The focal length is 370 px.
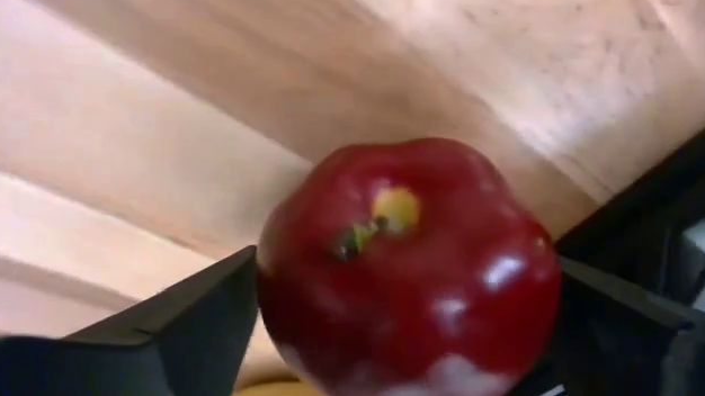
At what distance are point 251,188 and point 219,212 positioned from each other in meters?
0.01

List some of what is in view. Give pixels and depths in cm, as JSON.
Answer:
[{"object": "red apple", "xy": [412, 264], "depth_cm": 7.1}]

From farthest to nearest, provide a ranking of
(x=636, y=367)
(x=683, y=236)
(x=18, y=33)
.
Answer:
(x=683, y=236)
(x=18, y=33)
(x=636, y=367)

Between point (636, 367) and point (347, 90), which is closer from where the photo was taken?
point (636, 367)

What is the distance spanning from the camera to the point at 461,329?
0.07m

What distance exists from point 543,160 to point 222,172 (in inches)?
3.97

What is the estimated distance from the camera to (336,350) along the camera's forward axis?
2.93 inches

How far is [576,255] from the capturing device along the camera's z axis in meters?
0.13

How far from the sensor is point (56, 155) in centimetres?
10.3

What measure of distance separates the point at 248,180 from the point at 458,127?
2.57 inches

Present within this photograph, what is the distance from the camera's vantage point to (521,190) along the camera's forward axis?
123mm

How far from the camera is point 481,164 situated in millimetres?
86

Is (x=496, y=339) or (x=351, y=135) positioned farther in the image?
(x=351, y=135)

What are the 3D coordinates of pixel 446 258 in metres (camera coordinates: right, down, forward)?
(0.018, 0.012, 0.070)

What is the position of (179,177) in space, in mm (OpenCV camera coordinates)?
(-52, -6, 110)

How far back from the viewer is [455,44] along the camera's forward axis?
3.66 inches

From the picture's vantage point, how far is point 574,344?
0.08 m

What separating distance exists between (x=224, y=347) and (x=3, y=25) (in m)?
0.09
